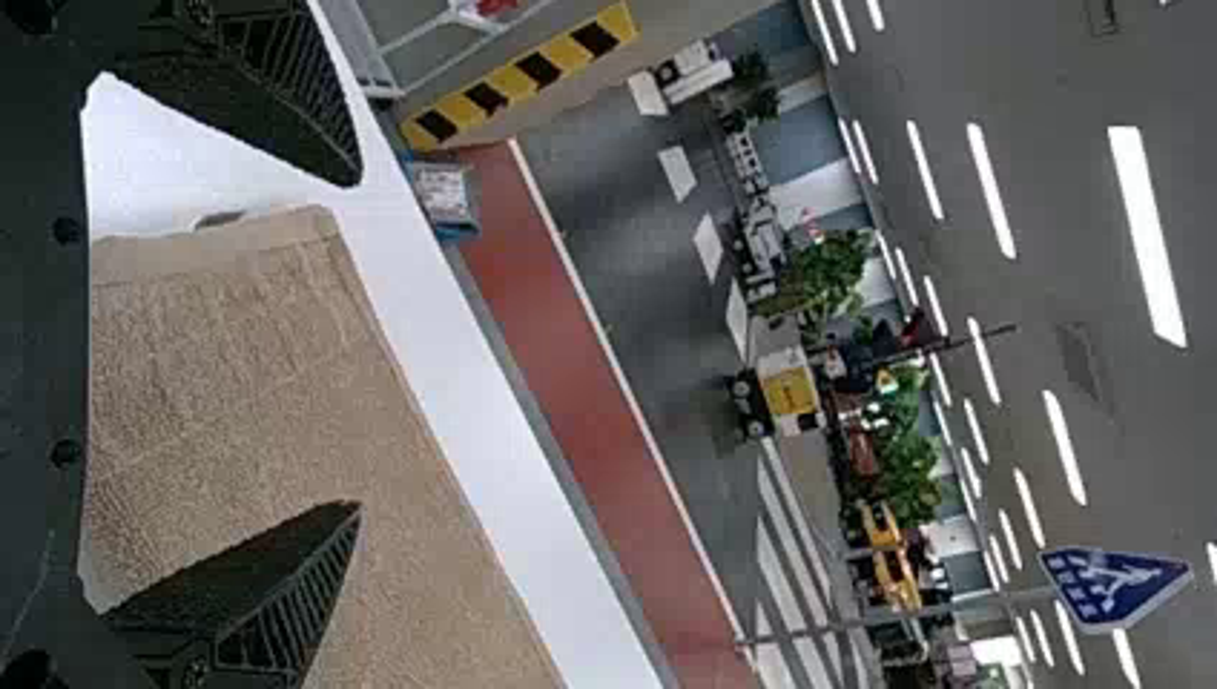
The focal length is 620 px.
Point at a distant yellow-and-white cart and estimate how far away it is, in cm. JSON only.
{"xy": [787, 391], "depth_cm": 531.0}
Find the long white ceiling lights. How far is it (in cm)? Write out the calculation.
Position in the image: (1146, 228)
Endpoints: (1123, 127), (1171, 343)
Apparent size = √((1171 - 1123)² + (343 - 127)²) = 221 px
True size ≈ 121.3 cm
Distance = focal length × true size / apparent size = 620 × 121.3 / 221 = 340.3 cm
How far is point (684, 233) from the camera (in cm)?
616.6
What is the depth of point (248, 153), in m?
0.299
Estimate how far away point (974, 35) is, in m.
4.729
